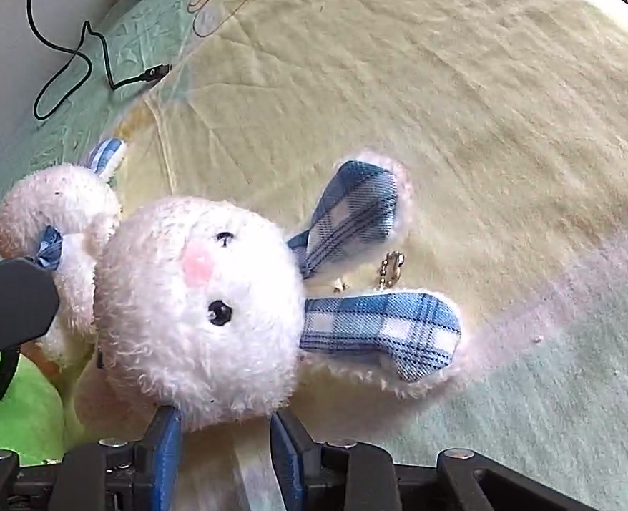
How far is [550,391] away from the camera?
0.438 feet

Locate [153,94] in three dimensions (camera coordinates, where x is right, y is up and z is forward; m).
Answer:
(-0.116, 0.121, 0.372)

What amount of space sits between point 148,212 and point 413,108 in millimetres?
114

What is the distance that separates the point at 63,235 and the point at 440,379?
217 mm

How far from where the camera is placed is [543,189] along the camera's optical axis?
15.9cm

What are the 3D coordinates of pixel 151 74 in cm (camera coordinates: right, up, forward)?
(-12.0, 14.0, 38.0)

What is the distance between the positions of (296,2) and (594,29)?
7.41 inches

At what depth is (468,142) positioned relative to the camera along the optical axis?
0.18 m

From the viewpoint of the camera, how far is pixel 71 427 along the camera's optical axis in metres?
0.26

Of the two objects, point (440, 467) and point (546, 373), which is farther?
point (546, 373)

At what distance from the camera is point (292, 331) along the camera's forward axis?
152 millimetres

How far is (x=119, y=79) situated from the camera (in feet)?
1.45

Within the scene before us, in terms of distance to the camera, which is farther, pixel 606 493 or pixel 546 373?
pixel 546 373

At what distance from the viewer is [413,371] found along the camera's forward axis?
146 mm

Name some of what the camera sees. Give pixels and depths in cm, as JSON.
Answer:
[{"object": "plaid-eared white rabbit", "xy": [210, 318], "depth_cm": 14.2}]

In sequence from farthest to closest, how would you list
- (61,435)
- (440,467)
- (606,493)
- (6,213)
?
(6,213) → (61,435) → (606,493) → (440,467)

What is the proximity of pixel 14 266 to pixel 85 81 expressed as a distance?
0.49 metres

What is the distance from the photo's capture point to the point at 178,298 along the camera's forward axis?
0.458 ft
